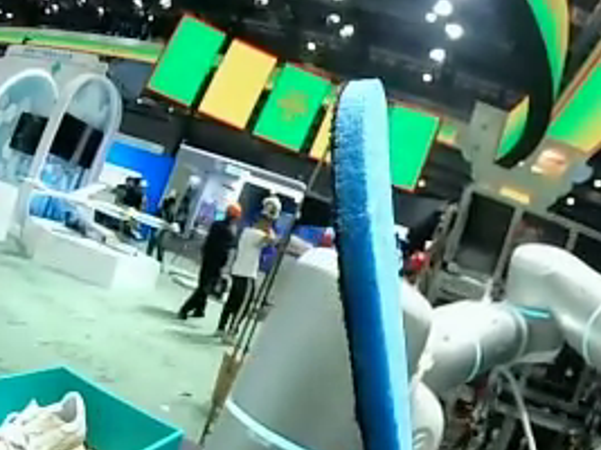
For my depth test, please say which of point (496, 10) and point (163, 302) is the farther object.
point (163, 302)
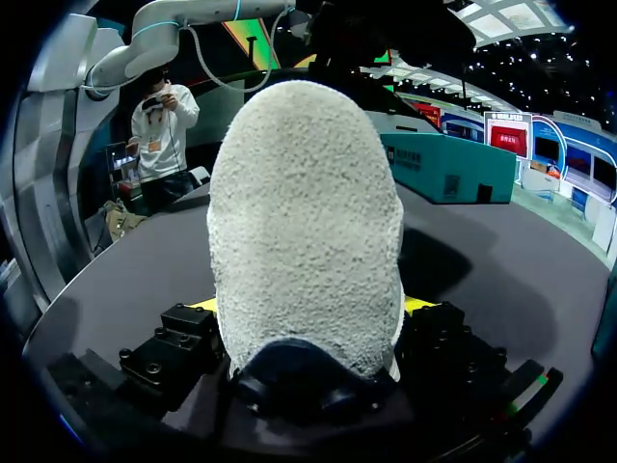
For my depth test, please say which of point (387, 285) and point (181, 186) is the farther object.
point (181, 186)
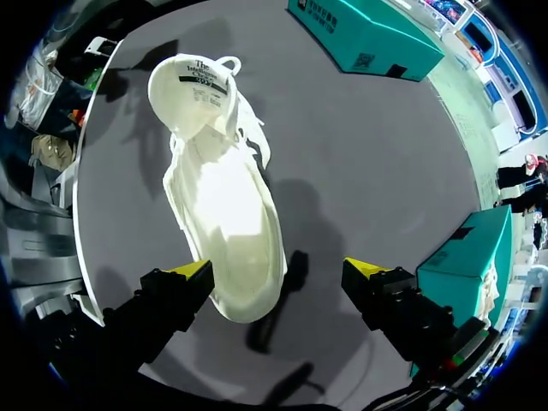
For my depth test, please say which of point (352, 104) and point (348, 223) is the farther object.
point (352, 104)
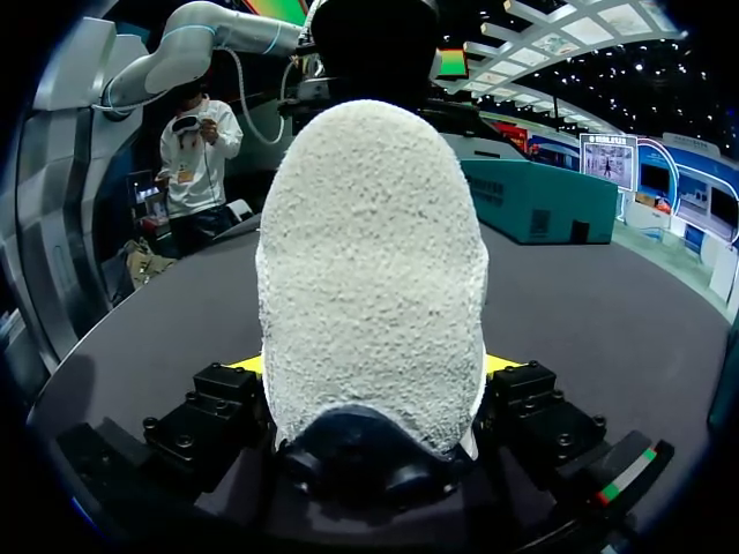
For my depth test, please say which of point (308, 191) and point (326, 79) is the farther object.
point (326, 79)
